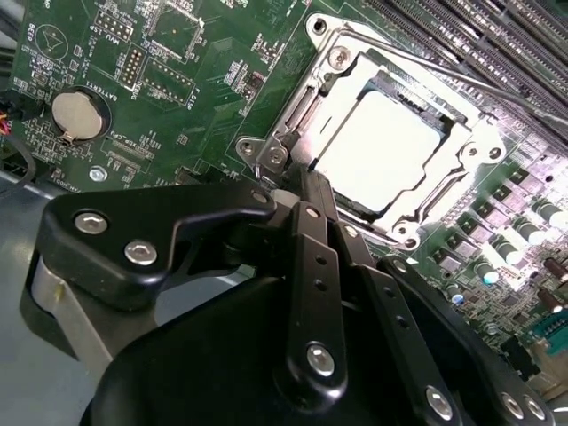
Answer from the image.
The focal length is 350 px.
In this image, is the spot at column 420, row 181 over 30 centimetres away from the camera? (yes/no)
No
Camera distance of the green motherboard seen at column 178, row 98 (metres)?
Roughly 0.144 metres.
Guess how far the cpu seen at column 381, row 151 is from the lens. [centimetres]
Depth: 14.5 centimetres.
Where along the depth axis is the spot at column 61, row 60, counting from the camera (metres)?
The camera is 0.138 metres from the spot at column 61, row 60.
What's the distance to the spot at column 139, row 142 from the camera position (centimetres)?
15.4 centimetres.
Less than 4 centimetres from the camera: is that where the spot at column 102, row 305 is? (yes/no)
No
